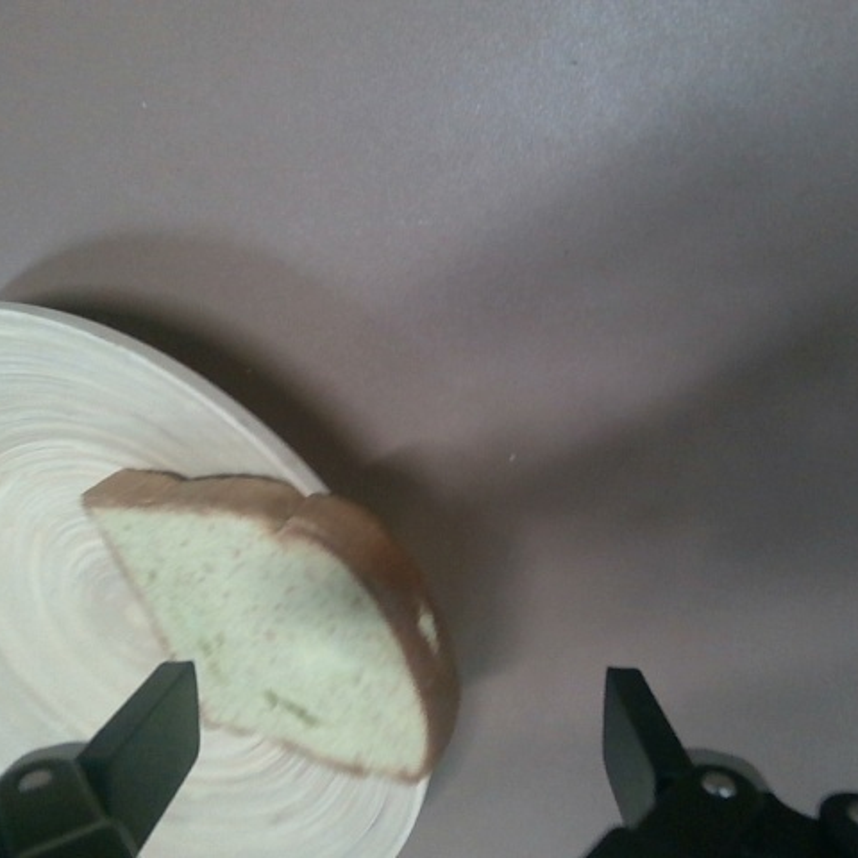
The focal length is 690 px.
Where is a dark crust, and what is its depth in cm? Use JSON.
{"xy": [338, 526], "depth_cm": 20.3}
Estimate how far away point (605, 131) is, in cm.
19.1
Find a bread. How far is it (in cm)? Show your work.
Location: (299, 608)
Edges: (216, 477), (388, 776)
Span in the image = sqrt((388 - 216)**2 + (776 - 477)**2) = 345 px
Physical span ~ 11.7 cm
Distance = focal length * physical span / span in the image = 690 * 11.7 / 345 = 23.4 cm
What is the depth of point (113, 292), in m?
0.26
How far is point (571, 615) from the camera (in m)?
0.25
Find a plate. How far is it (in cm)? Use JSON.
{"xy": [13, 633], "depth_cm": 33.9}
